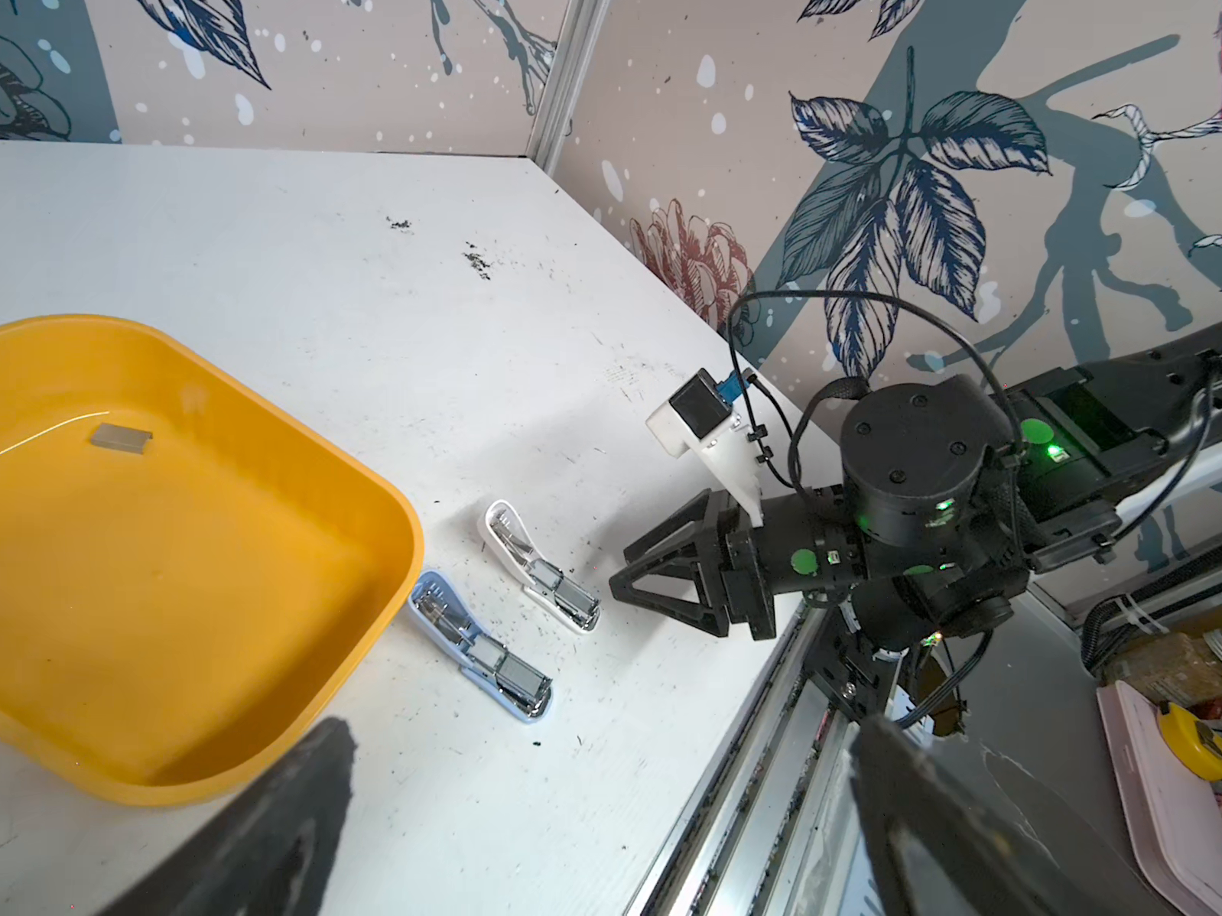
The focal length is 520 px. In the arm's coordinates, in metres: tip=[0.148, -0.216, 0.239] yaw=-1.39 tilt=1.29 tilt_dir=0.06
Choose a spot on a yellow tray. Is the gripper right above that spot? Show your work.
Yellow tray: at (141, 608)
Going straight down, the gripper lands at: (398, 911)
Offset right in the image ~ -0.158 m
Offset up in the image ~ 0.107 m
Image right, in the arm's axes = (cos(yaw), sin(yaw)) = (cos(-1.39), sin(-1.39)) = (0.180, -0.984)
Image up, in the arm's axes = (-sin(yaw), cos(yaw)) = (0.984, 0.180)
Move = offset right * image right + offset up * image up = -0.158 * (0.180, -0.984) + 0.107 * (0.984, 0.180) = (0.077, 0.175) m
Goal = tip + move = (0.148, -0.216) + (0.077, 0.175) = (0.225, -0.041) m
Distance to move = sqrt(0.077**2 + 0.175**2) = 0.191 m
Lined up (within 0.02 m)? 0.191 >= 0.02, so no
